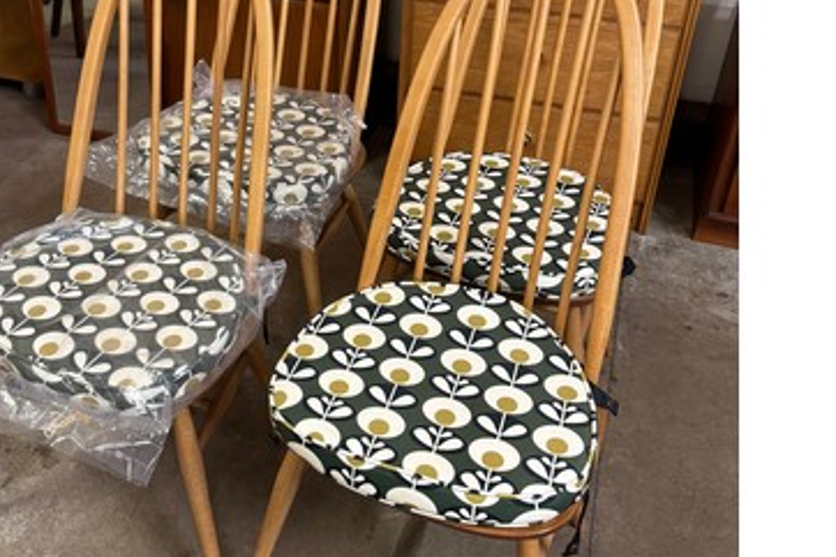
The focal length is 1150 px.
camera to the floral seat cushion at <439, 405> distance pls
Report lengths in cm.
Depth: 143.9 centimetres.
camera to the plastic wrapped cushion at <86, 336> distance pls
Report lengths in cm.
Depth: 152.8 centimetres.
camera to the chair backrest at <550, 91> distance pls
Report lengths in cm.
Depth: 171.8 centimetres.
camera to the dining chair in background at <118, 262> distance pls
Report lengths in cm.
Depth: 165.5 centimetres.
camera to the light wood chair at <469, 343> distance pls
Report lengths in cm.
Depth: 152.5 centimetres.
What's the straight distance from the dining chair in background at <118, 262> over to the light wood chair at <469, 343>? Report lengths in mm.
I'd say 513 millimetres.
